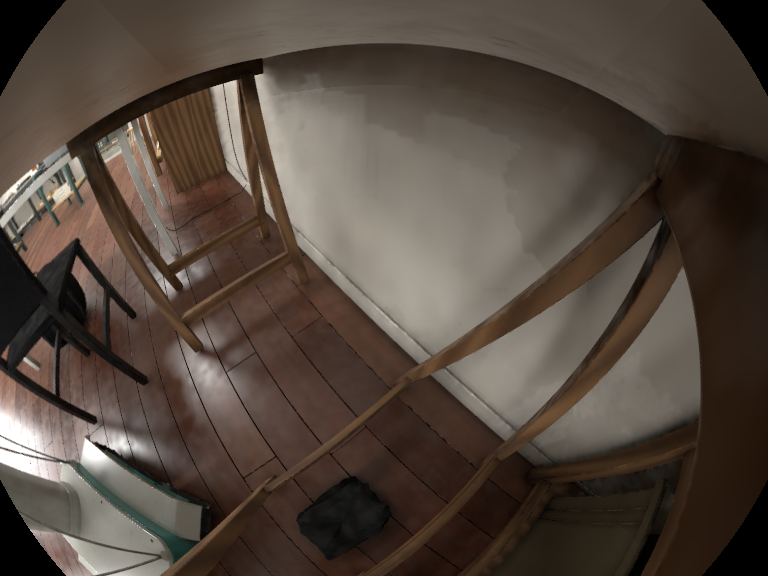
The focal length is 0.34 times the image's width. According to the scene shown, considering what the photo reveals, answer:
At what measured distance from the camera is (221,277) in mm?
937

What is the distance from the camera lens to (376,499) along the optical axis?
1.585 feet

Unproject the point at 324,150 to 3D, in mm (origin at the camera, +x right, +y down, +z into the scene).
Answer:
(-149, -344, 573)

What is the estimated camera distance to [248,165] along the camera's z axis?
0.732 meters

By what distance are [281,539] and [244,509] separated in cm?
33.4

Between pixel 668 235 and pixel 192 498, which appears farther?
pixel 192 498

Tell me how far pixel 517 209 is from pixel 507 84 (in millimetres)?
169

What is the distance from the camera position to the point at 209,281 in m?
0.919

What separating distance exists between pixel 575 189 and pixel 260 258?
1088 millimetres

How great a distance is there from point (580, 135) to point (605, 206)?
86mm

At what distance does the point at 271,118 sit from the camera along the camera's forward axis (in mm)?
689

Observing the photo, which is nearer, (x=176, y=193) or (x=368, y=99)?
(x=368, y=99)

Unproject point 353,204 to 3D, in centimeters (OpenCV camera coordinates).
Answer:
(-7.5, -20.5, 60.8)

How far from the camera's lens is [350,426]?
0.509m

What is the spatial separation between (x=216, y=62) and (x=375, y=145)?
0.331 meters

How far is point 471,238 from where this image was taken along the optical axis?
1.313 ft

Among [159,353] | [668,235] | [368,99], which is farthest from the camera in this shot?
[159,353]

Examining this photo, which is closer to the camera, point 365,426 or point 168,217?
point 365,426

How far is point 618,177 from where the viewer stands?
18.0 cm

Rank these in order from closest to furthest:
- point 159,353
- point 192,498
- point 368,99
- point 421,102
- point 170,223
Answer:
point 421,102, point 368,99, point 192,498, point 159,353, point 170,223

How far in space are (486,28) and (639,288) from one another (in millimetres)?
215

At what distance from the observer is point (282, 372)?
0.721 metres

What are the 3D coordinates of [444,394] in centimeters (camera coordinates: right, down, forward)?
(18.0, 31.7, 71.2)
